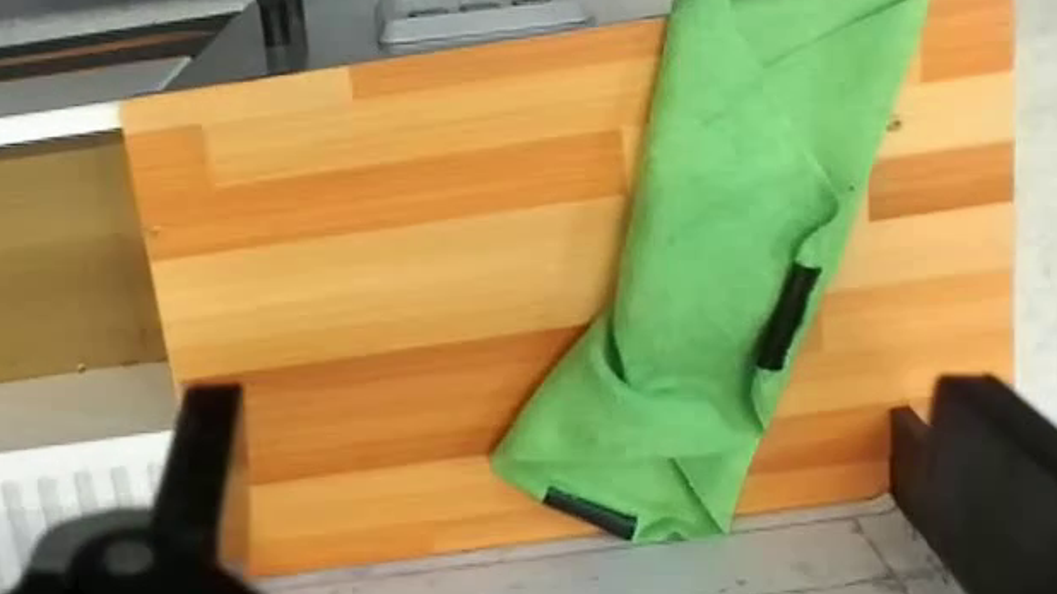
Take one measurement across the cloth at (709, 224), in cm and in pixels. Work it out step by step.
Actual size ≈ 9.4 cm
Opposite edges: (636, 195), (831, 273)
Size in the image = sqrt((831 - 636)^2 + (273 - 195)^2) = 210 px
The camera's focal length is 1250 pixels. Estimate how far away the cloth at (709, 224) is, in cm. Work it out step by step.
Distance from the camera = focal length * actual size / size in the image = 1250 * 9.4 / 210 = 56.0 cm
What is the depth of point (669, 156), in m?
0.566
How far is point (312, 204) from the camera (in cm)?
59.1
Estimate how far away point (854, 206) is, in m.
0.559
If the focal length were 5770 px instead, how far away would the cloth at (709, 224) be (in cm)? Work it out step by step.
Distance from the camera = focal length * actual size / size in the image = 5770 * 9.4 / 210 = 258.3 cm
